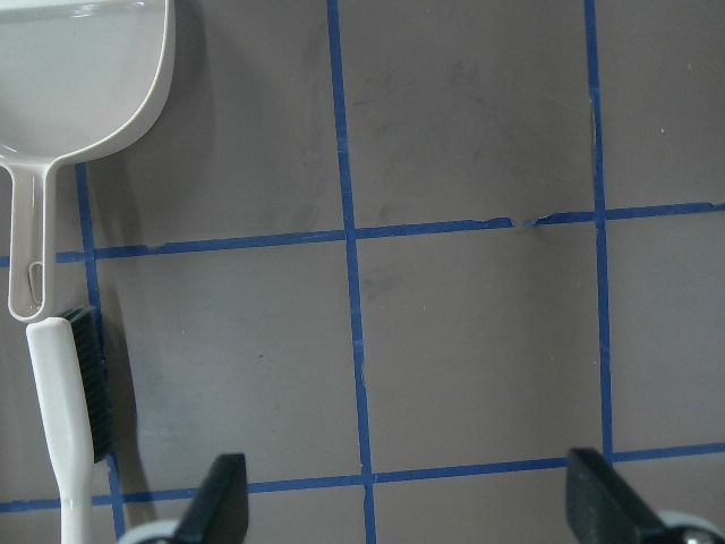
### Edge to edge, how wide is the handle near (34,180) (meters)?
0.034

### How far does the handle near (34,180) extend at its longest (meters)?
0.130

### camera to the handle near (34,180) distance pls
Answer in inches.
17.1

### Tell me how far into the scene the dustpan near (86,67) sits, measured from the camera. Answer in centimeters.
47.3

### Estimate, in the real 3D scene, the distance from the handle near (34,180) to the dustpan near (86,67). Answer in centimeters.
11.8

